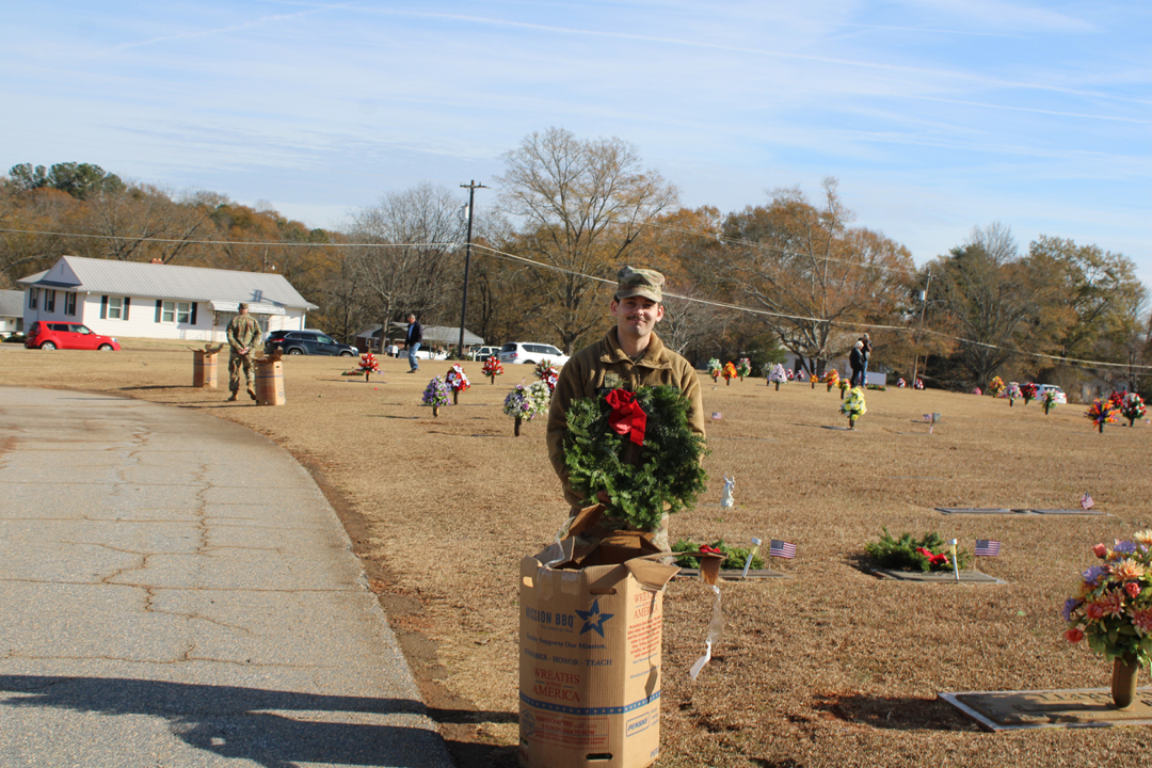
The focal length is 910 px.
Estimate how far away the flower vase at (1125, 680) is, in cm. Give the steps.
Edges: (1126, 662), (1121, 708)
Actual span ≈ 20.9 cm
Apparent span = √((1126 - 1121)² + (708 - 662)²) = 46 px
Depth = focal length · actual span / apparent span = 910 · 20.9 / 46 = 413.5 cm
